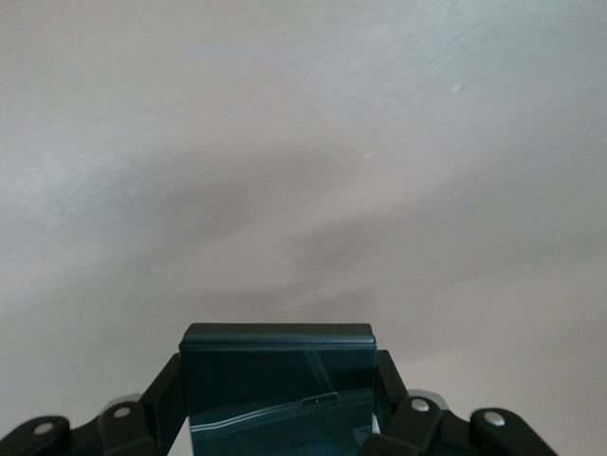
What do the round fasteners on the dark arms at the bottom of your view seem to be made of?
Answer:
Metal, it seems.
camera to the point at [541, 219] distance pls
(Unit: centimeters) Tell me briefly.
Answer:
Roughly 21.3cm.
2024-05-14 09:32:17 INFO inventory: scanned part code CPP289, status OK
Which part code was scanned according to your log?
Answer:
The scanned part code was CPP289.
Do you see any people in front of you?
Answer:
No, nobody is visible.
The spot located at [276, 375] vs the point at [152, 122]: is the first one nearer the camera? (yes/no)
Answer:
Yes
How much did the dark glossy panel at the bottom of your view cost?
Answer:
I can't tell its price from the photo.
